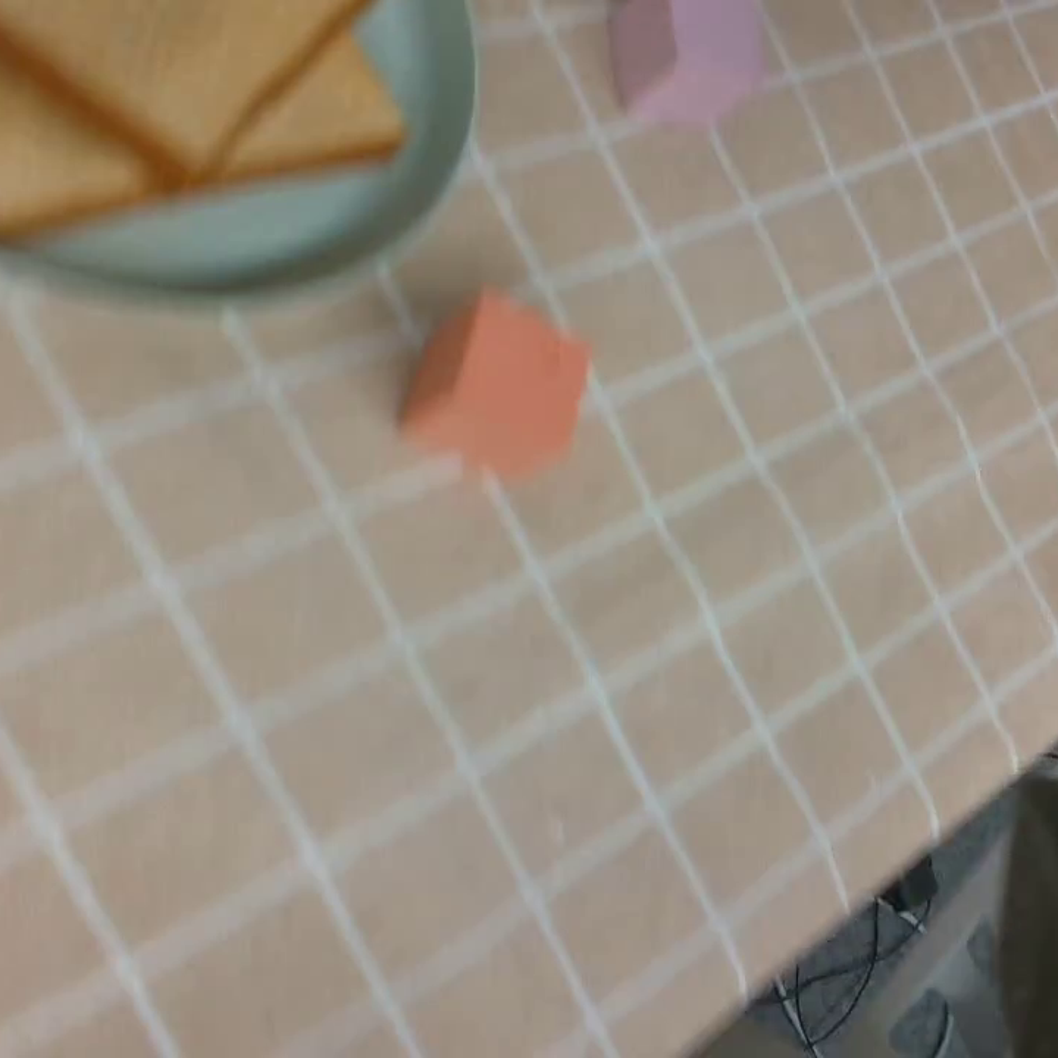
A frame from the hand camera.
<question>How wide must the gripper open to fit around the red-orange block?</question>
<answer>44 mm</answer>
